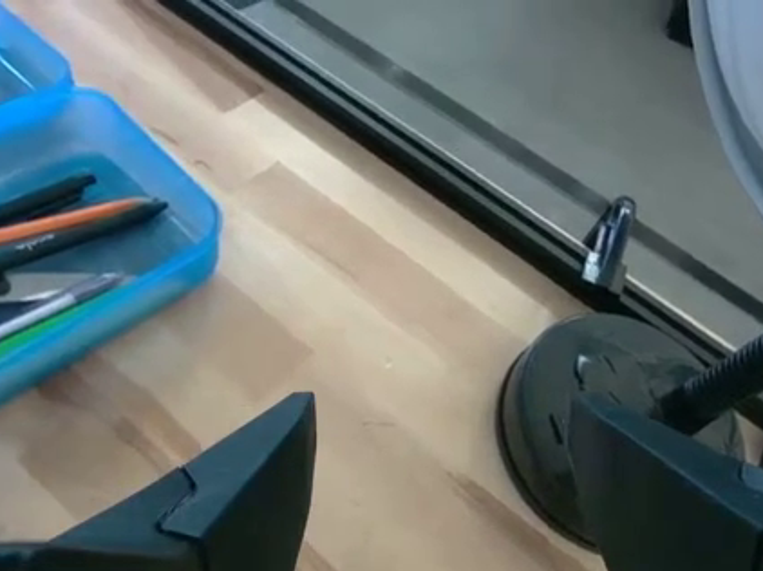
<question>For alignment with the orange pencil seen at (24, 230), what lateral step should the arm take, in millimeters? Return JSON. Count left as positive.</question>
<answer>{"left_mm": 203}</answer>
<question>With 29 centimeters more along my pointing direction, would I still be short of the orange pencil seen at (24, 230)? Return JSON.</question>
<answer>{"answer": false}</answer>
